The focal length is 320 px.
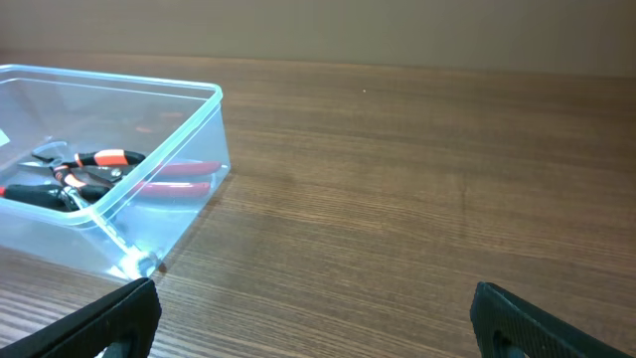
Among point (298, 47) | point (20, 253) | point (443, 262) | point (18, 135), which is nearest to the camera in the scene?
point (443, 262)

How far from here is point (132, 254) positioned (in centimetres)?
24.9

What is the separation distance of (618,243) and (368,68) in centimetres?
42.4

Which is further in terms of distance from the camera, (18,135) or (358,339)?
(18,135)

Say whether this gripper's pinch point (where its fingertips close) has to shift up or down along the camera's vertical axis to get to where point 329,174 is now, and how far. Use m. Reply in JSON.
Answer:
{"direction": "up", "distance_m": 0.039}

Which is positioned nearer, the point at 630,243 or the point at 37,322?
the point at 37,322

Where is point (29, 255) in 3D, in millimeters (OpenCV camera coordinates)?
(-263, 71, 294)

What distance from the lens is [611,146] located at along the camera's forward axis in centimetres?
37.8

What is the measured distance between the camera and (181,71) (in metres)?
0.600

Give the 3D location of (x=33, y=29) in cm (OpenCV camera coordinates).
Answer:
(-63.5, -33.4, 72.0)

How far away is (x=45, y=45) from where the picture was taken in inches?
29.06

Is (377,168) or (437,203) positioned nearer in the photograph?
(437,203)

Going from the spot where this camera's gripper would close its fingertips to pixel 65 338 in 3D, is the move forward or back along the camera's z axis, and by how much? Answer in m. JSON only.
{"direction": "back", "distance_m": 0.034}

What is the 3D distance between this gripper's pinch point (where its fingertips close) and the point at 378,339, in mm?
160

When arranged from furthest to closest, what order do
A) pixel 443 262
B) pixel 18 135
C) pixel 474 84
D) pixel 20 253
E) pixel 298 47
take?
1. pixel 298 47
2. pixel 474 84
3. pixel 18 135
4. pixel 20 253
5. pixel 443 262

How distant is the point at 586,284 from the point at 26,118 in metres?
0.623

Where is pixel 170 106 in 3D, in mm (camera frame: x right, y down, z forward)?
(-158, -77, 350)

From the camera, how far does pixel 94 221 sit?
0.207 meters

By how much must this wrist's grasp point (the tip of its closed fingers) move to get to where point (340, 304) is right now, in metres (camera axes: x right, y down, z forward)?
(0.020, 0.062, 0.152)

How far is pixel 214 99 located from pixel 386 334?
242mm

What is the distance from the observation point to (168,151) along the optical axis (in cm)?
24.3

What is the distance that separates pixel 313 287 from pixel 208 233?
11.6cm

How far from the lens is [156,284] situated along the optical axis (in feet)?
0.872

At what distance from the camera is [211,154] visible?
1.053 feet

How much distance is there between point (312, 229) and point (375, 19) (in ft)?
1.336

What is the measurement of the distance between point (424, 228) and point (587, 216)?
0.156 m

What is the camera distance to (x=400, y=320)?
23.5 centimetres
